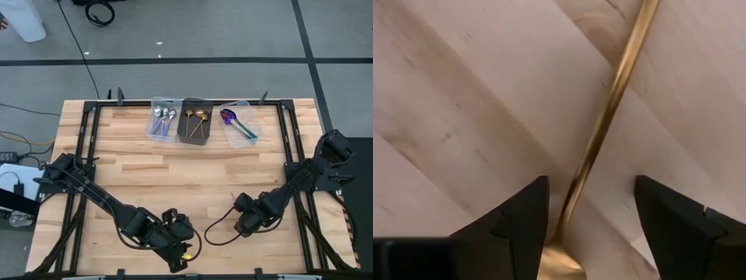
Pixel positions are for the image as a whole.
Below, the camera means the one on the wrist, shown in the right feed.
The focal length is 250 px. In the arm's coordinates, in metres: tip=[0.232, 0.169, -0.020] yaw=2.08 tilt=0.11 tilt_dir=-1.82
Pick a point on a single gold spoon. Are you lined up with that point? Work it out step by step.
Single gold spoon: pixel (613, 93)
Where the gripper would land: (596, 184)
Gap right in the picture ≈ 0.005 m
Gap up in the picture ≈ 0.038 m
Picture right, in the arm's axes = (cos(yaw), sin(yaw)) = (cos(2.08), sin(2.08)) = (-0.487, 0.873)
Picture up, in the arm's axes = (-sin(yaw), cos(yaw)) = (-0.873, -0.487)
Move = gap right × picture right + gap up × picture up = 0.005 × (-0.487, 0.873) + 0.038 × (-0.873, -0.487) = (-0.036, -0.014) m
Target = tip + move = (0.232, 0.169) + (-0.036, -0.014) = (0.196, 0.155) m
Distance to move = √((-0.036)² + (-0.014)²) = 0.039 m
Lined up (within 0.02 m)? 0.039 ≥ 0.02, so no
